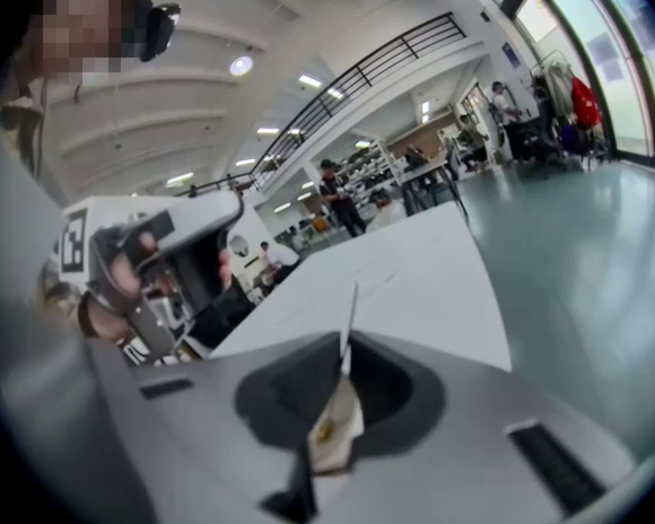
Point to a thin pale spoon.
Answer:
[337,417]

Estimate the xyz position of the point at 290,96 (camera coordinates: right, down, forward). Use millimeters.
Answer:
(-1510, -5969, 4582)

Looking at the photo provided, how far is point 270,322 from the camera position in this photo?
0.472 meters

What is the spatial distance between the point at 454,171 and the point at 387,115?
3.502 m

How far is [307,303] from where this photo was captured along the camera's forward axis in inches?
17.64

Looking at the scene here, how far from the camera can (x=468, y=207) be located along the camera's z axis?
73.30 inches

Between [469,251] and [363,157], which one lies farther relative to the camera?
[363,157]

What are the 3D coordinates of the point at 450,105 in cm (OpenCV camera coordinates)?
(439.5, -576.6, 379.3)

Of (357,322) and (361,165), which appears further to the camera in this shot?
(361,165)

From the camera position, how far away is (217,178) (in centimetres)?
687.7

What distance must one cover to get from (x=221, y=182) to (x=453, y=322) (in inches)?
264.73

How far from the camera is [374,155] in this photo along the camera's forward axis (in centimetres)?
354.6

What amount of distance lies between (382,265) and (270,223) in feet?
24.545

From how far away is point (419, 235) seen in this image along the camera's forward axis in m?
0.401

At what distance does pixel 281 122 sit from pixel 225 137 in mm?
2443

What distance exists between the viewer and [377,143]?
3305 mm

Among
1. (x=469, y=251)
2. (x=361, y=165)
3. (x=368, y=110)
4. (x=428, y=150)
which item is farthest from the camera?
(x=428, y=150)

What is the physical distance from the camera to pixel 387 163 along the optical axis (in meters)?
3.415
